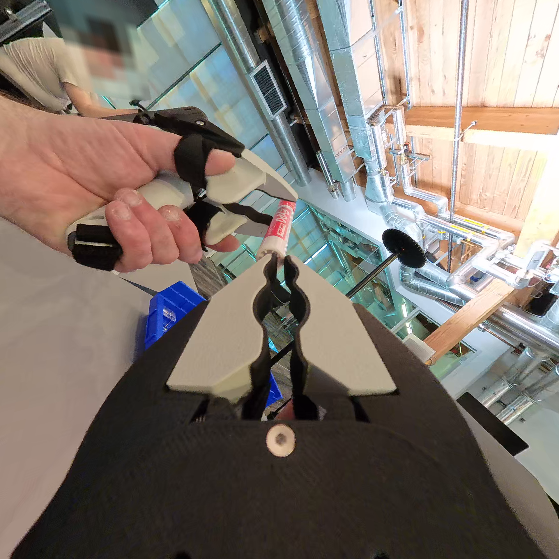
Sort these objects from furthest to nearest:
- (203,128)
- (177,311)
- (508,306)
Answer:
(508,306) > (177,311) > (203,128)

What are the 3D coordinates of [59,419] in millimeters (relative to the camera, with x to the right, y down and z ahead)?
(-234, 150, 250)

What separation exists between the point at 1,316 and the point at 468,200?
4.048m

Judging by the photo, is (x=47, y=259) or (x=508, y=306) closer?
(x=47, y=259)

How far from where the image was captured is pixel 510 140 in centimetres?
192.5

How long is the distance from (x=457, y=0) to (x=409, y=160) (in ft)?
4.947

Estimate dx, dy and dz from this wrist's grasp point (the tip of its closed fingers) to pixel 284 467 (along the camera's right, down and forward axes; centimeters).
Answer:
(0.0, 5.2, -10.7)

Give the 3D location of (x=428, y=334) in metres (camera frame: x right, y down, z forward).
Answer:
(2.664, 0.982, 4.196)

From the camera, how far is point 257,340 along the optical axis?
0.078 m

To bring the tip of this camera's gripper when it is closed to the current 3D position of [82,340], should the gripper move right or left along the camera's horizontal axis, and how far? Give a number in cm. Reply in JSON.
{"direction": "left", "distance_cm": 28.6}

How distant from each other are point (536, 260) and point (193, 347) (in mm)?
2690

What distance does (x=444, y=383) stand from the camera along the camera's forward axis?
3.287 meters

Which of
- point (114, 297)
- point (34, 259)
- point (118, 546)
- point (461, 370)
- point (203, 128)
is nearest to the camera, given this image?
point (118, 546)

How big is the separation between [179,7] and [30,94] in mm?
3501

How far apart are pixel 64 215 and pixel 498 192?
3724mm

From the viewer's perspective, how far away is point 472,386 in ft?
11.474

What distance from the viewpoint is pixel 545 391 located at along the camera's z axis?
8.986 feet

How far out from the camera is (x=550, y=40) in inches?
63.45

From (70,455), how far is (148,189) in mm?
276

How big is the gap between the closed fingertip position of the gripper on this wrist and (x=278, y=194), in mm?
71

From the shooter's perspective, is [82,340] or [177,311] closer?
[82,340]

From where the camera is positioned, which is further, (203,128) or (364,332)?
(203,128)

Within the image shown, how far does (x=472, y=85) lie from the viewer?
2.151 meters

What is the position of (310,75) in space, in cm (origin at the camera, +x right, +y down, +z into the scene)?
(35.9, -235.5, 271.2)

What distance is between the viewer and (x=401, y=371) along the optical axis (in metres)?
0.068

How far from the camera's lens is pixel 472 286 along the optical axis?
116.48 inches

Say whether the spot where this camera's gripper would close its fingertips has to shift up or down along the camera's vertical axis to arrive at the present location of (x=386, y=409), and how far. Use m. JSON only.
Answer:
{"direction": "down", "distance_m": 0.048}
